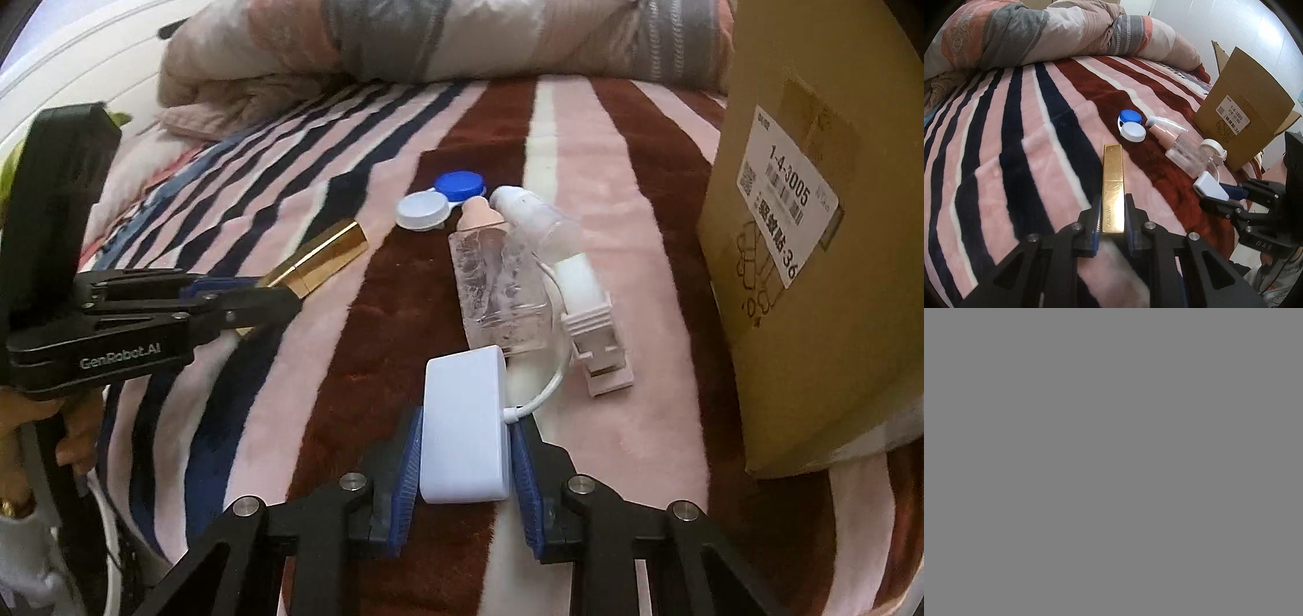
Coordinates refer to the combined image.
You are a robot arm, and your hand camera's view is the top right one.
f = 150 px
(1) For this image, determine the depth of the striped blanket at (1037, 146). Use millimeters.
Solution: 143 millimeters from the camera.
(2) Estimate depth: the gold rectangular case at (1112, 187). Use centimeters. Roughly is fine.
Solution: Maybe 12 centimeters.
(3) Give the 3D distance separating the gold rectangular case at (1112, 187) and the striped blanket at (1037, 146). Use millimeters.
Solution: About 94 millimeters apart.
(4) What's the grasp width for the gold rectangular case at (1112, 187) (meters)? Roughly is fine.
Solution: My estimate is 0.02 meters.
